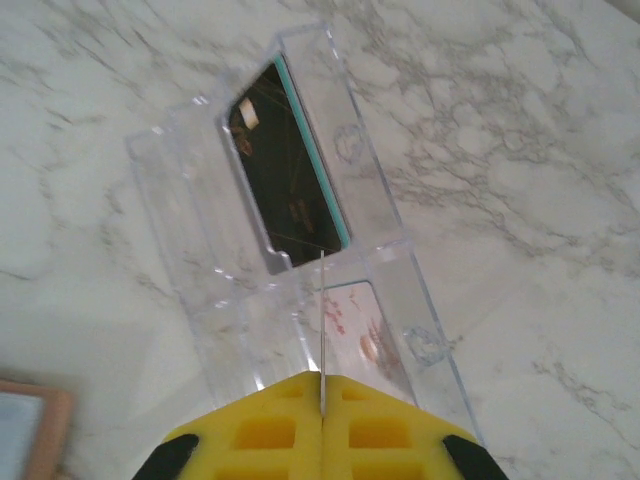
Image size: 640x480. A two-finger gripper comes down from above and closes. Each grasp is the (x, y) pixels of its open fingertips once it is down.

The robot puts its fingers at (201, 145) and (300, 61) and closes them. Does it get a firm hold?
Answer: Yes

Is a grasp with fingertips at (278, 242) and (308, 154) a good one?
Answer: No

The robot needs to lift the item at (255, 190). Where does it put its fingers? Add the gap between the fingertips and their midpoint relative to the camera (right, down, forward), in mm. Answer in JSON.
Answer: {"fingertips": [[226, 183], [334, 150]], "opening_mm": 55, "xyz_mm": [-17, -36, 186]}

